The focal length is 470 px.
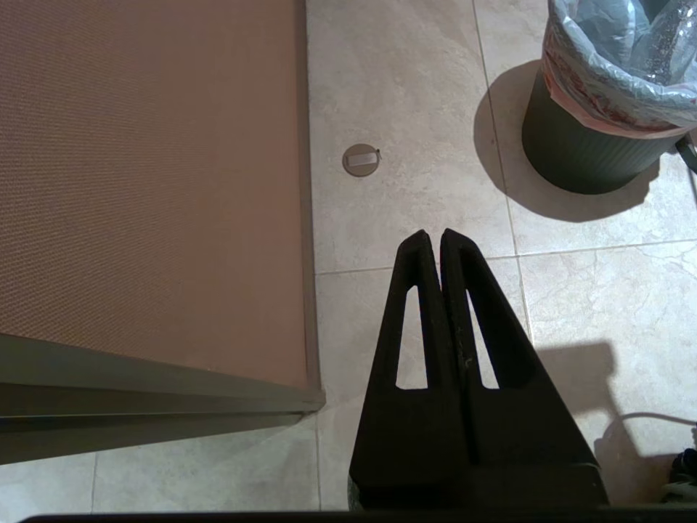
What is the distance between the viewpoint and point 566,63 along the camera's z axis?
466mm

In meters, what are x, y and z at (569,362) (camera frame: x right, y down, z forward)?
(0.306, 0.139, 0.628)

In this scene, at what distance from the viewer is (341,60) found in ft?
2.793

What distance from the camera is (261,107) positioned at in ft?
1.672

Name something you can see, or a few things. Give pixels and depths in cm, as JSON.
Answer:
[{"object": "bin", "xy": [582, 148], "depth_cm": 58.6}]

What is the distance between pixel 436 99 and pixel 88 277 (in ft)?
2.330

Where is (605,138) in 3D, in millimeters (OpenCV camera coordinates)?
(305, -146, 536)

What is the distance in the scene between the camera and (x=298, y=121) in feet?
2.343

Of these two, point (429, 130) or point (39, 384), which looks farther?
point (429, 130)

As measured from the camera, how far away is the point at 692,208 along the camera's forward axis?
0.683m

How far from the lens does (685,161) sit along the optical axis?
28.03 inches

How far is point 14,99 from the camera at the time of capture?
0.176m

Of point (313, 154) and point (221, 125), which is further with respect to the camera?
point (313, 154)

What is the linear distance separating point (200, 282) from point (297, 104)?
1.586ft

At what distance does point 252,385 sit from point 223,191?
0.487 ft

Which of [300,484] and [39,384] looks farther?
[300,484]

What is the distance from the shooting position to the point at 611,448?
58.9cm

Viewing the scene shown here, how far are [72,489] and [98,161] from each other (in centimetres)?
61.9
